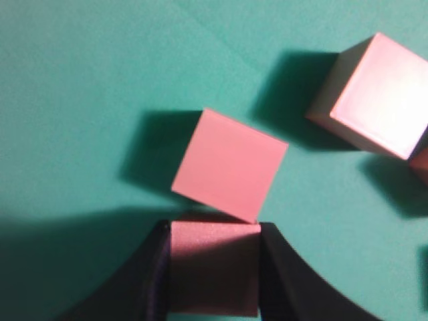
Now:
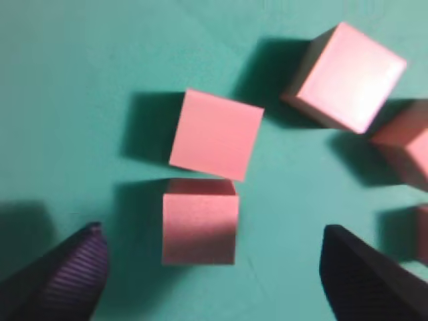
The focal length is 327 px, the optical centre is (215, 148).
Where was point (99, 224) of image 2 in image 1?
on the gripper
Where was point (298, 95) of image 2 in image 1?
[330, 115]
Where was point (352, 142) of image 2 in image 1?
[389, 167]
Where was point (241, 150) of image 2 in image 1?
[262, 178]
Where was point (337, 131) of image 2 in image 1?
[372, 154]
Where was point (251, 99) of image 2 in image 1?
[272, 118]
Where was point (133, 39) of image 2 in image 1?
[142, 54]
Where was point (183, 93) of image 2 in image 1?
[198, 113]
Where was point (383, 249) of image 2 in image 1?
[424, 290]
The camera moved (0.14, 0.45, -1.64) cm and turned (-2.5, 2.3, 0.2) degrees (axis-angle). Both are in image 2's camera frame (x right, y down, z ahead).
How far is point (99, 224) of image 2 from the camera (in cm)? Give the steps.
Same point in image 1: it moves with the camera, so can't triangulate
Estimated depth ≈ 11.6 cm
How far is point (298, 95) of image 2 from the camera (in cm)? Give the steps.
Same point in image 1: (330, 115)
Lens distortion: small
Without the rotation = (330, 115) rotated by (2.5, -2.3, -0.2) degrees = (316, 101)
Disparity in x = 316 − 298 = 18 px
Pixels from centre = 316 − 215 = 101 px
Depth = (focal length × move right − pixels from centre × move ahead) ÷ disparity = (327 × 0.14 − 101 × (-1.64)) ÷ 18 = (45.78 − (-165.64)) ÷ 18 = 211.42 ÷ 18 = 11.7 cm
